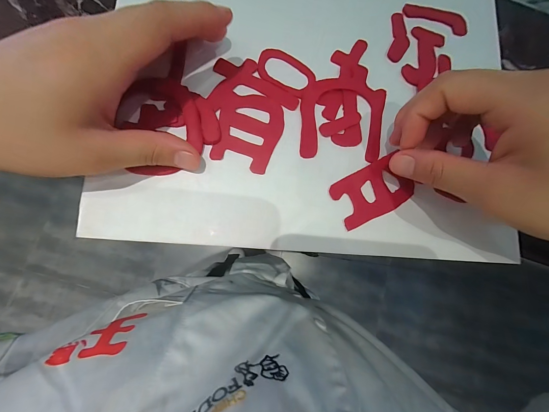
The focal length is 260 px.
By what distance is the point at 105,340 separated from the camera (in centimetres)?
16.7

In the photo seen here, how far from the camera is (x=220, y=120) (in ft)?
0.58

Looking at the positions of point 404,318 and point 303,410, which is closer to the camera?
point 303,410

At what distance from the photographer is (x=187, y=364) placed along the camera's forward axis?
180 mm

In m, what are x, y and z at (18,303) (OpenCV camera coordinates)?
(-1.130, 0.431, 1.134)

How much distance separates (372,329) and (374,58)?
144.8cm

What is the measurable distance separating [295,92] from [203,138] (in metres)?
0.07

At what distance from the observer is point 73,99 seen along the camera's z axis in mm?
120

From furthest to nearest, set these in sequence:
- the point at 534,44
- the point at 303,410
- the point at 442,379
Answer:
1. the point at 442,379
2. the point at 534,44
3. the point at 303,410

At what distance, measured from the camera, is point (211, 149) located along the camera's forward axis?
175mm

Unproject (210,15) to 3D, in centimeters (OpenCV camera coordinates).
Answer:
(-3.5, -10.4, 14.0)

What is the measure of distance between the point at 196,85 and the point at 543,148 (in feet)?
0.64

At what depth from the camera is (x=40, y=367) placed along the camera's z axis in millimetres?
144

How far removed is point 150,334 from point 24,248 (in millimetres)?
1434

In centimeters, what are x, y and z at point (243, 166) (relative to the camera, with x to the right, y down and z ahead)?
(-2.2, -2.8, 17.7)

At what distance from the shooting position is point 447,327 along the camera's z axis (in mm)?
1351

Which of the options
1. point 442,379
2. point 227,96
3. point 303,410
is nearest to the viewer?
point 303,410

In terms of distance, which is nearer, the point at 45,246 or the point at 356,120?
the point at 356,120

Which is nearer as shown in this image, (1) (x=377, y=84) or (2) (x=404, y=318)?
(1) (x=377, y=84)

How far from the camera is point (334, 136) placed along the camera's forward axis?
186 millimetres

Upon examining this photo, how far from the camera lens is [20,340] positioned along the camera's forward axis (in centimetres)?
19.3

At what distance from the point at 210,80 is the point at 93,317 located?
23.2 cm

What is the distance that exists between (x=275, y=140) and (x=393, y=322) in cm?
144.1
